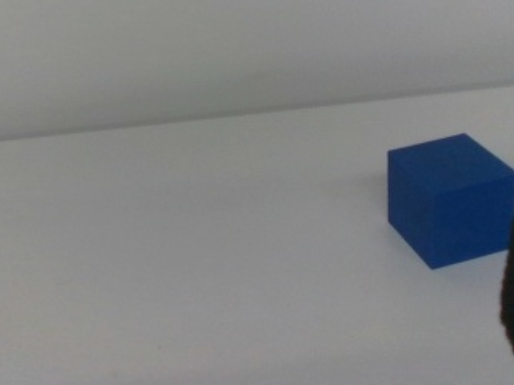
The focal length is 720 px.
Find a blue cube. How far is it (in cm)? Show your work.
Pixel: (451, 199)
Opposite edges: (439, 139), (467, 259)
Size in the image = sqrt((467 - 439)**2 + (259 - 139)**2) = 123 px
True size ~ 7.1 cm
Distance = focal length * true size / size in the image = 720 * 7.1 / 123 = 41.6 cm
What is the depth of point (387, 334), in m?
0.364
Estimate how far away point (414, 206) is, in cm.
40.6
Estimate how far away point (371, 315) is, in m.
0.378
